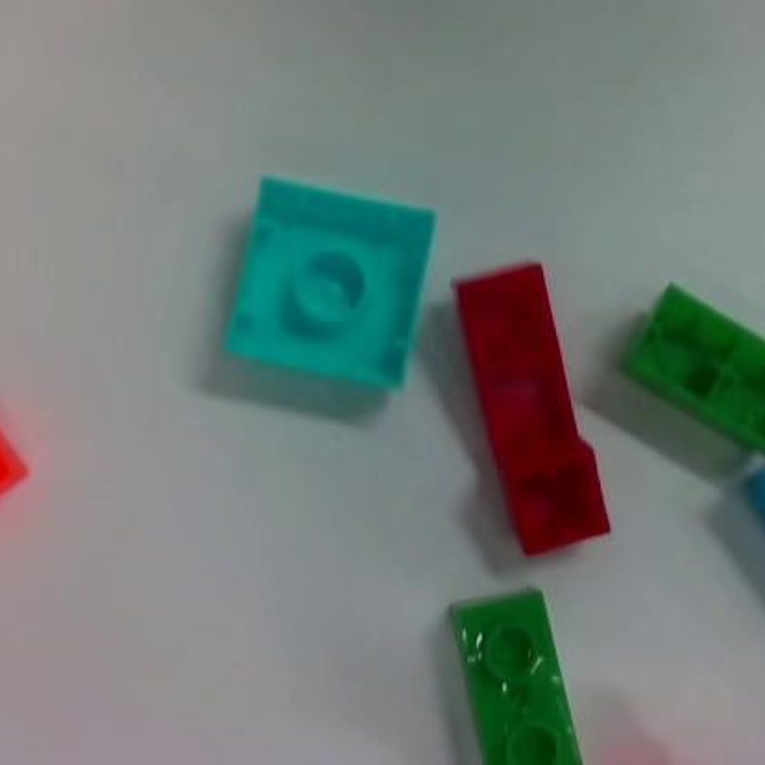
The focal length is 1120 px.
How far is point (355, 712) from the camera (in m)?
0.195
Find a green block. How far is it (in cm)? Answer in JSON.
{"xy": [710, 366], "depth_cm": 19.8}
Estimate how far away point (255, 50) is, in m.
0.209
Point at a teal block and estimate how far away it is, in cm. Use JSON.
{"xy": [333, 276], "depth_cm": 19.9}
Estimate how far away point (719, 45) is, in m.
0.213
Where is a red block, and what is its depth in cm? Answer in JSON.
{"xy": [546, 464], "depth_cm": 19.0}
